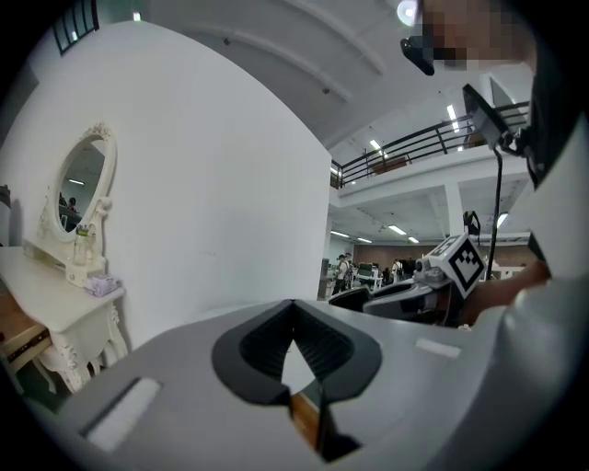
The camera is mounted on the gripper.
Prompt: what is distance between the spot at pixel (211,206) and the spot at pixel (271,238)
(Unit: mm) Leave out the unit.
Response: 395

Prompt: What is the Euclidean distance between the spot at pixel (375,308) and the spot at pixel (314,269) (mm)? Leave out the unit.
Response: 866

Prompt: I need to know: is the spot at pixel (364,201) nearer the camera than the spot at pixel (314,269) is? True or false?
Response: False.

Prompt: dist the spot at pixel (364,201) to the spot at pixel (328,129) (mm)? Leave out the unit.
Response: 3282

